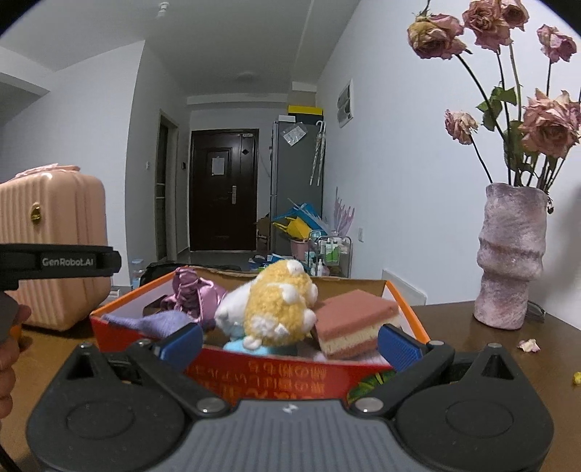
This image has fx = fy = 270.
more remote of the spot at pixel <311, 79> and the spot at pixel <90, 358> = spot at pixel <311, 79>
the spot at pixel <154, 290> depth (m) = 0.337
viewer distance to the spot at pixel <253, 291> (m) = 0.247
estimated depth of the spot at pixel <418, 166> (m) = 1.009
measured depth of the spot at pixel <165, 324> (m) = 0.216
